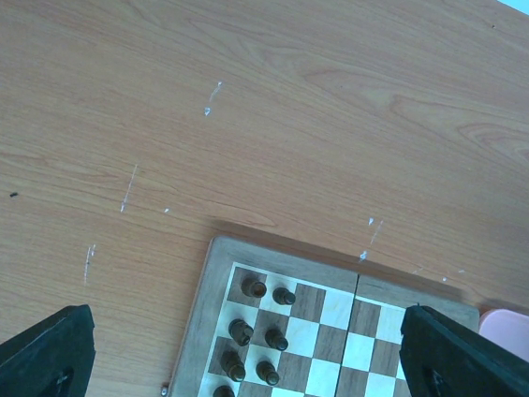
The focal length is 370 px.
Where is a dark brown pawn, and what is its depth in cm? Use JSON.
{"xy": [266, 372], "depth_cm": 30.5}
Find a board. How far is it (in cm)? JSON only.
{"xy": [339, 370], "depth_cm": 33.2}
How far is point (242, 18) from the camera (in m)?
0.392
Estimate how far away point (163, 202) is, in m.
0.345
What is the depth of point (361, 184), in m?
0.392
